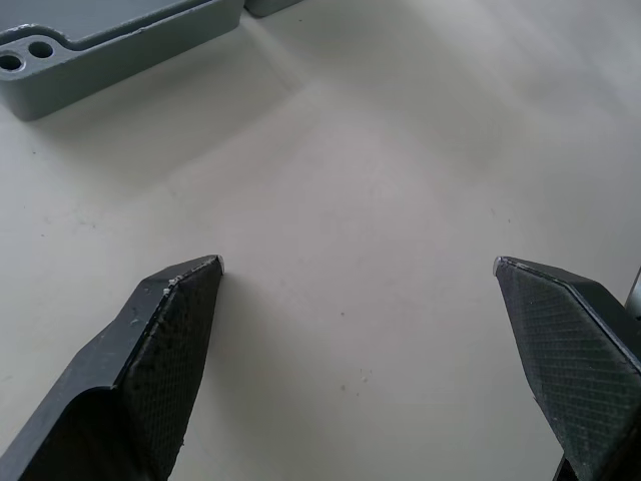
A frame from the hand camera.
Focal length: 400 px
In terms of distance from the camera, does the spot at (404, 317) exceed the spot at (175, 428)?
yes
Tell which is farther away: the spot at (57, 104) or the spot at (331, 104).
the spot at (331, 104)
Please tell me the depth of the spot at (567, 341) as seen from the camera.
0.071 m
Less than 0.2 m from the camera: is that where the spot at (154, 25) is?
yes
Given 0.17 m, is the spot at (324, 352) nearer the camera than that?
yes
